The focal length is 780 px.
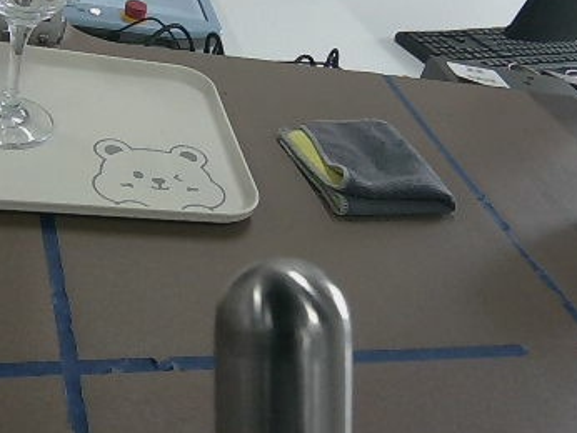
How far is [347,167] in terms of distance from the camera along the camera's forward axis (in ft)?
2.151

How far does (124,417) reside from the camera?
0.417m

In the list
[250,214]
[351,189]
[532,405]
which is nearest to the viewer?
[532,405]

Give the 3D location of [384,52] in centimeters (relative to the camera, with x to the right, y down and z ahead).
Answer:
(15.0, -25.8, 121.5)

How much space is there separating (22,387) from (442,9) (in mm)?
1244

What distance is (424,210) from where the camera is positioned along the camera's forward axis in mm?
668

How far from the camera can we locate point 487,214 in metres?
0.707

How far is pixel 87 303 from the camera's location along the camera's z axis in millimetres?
469

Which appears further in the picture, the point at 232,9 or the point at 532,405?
the point at 232,9

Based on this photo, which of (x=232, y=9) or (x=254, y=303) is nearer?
(x=254, y=303)

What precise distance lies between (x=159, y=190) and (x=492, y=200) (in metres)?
0.322

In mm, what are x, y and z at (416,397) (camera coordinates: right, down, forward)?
(79, 112, 500)

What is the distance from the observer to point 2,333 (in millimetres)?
431

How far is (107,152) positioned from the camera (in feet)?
1.949

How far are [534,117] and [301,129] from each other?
1.157 ft

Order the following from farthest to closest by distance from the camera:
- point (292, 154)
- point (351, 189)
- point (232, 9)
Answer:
point (232, 9) → point (292, 154) → point (351, 189)

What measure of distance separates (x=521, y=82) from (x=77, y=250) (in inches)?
31.17

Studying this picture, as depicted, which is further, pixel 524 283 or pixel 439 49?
pixel 439 49

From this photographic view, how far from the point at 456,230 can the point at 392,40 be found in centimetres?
67.0

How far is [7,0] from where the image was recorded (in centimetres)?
49.9

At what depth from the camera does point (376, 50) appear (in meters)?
1.205

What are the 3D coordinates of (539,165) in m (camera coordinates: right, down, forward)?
(0.257, -0.053, 0.817)
